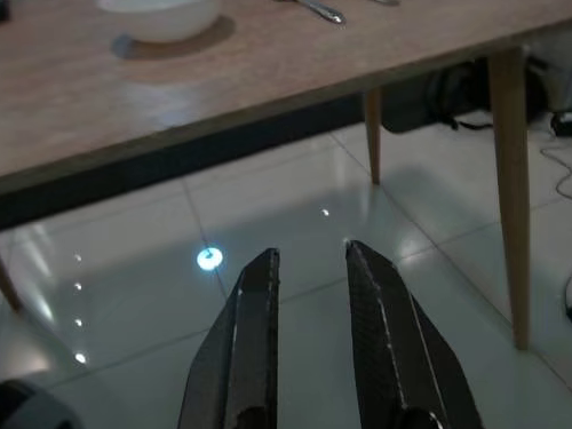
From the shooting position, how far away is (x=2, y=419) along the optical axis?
92.5 cm

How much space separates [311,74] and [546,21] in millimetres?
286

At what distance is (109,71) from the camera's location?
1.927ft

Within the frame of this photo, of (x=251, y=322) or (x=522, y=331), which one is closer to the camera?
(x=251, y=322)

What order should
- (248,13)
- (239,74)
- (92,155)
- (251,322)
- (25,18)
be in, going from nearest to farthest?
(251,322), (92,155), (239,74), (248,13), (25,18)

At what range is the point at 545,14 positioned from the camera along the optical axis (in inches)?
21.98

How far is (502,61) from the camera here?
0.652 meters

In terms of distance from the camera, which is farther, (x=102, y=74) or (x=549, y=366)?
(x=549, y=366)

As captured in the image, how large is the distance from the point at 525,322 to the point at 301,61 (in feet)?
2.355

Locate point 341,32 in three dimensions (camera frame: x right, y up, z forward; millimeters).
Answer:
(73, 234, 597)

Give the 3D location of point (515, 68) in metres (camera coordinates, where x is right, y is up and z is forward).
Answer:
(0.322, 0.206, 0.654)

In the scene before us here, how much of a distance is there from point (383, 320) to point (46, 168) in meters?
0.417

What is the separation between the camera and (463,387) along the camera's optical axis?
71 mm

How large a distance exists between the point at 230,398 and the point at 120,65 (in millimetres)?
612

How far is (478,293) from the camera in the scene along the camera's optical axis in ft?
3.779

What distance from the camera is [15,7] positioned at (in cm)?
96.4

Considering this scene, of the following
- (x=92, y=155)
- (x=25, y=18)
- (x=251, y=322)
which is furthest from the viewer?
(x=25, y=18)

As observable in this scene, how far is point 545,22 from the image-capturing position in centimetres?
53.7

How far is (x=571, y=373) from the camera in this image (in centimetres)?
96.8

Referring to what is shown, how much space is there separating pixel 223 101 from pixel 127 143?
0.106 m

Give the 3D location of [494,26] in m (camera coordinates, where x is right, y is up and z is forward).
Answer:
(0.247, 0.221, 0.548)

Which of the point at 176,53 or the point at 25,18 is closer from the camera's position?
the point at 176,53

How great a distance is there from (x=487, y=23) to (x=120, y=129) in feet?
1.446
